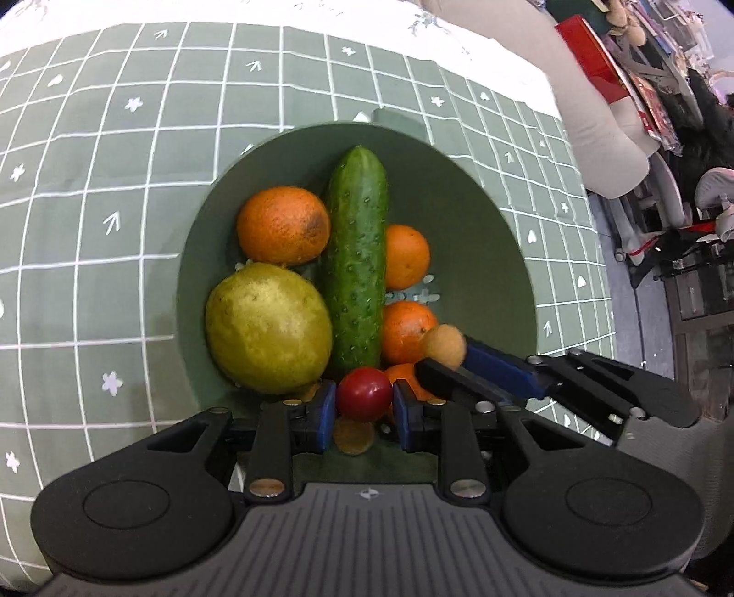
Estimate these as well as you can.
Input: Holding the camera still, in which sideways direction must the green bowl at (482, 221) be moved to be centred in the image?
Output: left
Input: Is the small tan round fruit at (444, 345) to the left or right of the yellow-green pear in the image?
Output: right
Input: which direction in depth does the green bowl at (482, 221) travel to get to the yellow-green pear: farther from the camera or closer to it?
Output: closer
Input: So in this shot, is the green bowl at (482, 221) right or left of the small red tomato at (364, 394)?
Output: right
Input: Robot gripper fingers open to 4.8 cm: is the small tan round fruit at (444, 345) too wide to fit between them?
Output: no
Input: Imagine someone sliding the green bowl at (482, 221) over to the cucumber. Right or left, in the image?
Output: left
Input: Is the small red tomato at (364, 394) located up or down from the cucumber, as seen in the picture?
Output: down
